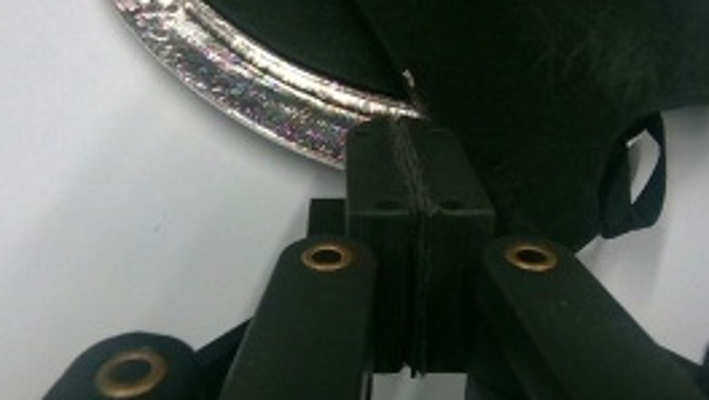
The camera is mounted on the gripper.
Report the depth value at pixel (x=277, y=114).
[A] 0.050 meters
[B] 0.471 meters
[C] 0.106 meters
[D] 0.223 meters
C
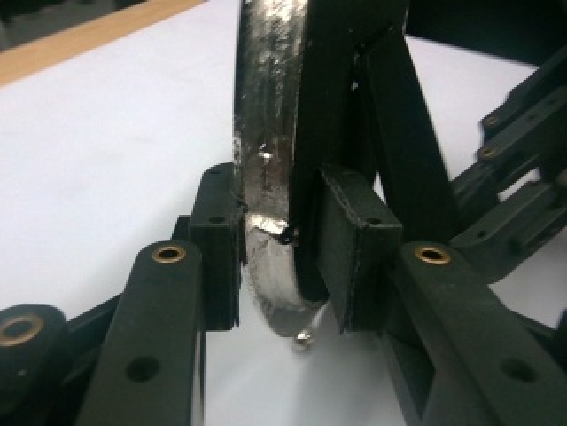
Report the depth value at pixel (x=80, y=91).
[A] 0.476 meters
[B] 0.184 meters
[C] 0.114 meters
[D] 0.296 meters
D
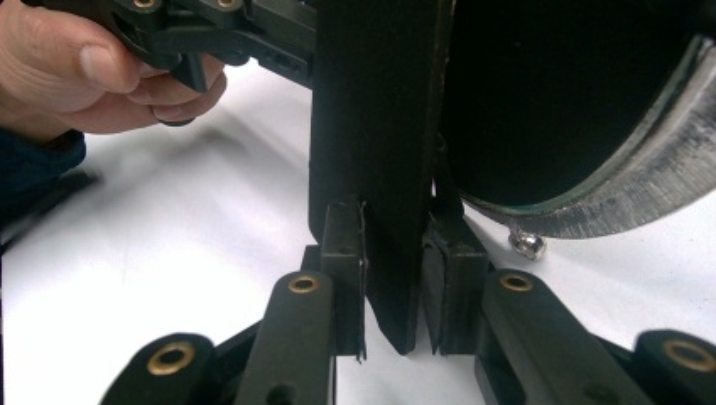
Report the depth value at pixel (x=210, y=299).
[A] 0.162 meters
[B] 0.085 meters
A
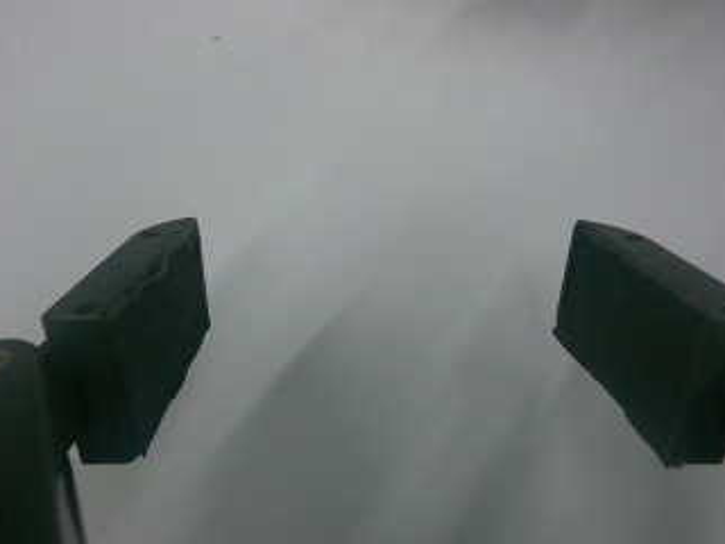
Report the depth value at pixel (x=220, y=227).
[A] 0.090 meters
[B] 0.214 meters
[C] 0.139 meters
C
